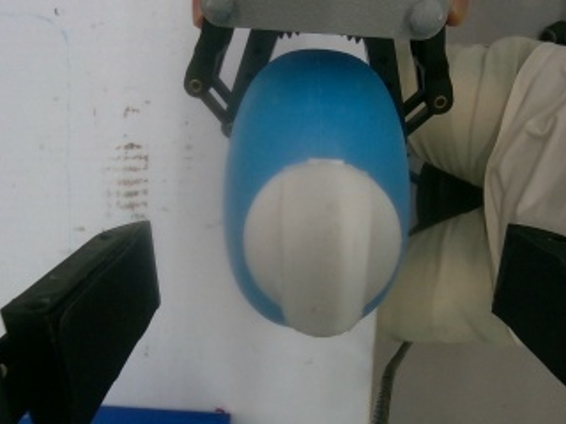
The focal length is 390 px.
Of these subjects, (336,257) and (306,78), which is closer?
(336,257)

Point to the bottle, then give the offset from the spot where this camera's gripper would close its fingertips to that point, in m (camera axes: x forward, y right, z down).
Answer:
(313, 133), offset (-0.017, -0.003, -0.028)

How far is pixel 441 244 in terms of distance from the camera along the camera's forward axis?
0.51m

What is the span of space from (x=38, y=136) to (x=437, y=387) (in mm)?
1122

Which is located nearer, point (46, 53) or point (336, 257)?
point (336, 257)

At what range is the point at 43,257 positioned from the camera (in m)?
0.38

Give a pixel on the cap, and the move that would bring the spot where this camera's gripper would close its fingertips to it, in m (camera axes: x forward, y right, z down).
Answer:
[322, 253], offset (-0.024, -0.001, 0.002)

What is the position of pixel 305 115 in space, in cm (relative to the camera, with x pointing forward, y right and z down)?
(10.0, 0.6, -2.5)

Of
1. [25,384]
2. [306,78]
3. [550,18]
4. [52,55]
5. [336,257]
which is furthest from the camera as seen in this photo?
[550,18]

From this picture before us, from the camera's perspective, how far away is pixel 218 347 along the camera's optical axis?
15.06 inches

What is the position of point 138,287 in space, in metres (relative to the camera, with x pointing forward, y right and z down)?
(0.087, -0.033, 0.017)

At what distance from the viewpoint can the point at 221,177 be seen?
36.8cm

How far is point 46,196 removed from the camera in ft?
1.23

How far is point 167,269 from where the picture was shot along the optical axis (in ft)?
1.24

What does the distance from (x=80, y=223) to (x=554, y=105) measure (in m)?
0.53

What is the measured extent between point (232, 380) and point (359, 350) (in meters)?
0.13

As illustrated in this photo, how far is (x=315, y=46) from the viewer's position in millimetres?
353

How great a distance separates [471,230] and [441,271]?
7.4 centimetres

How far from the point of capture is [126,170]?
1.214 ft
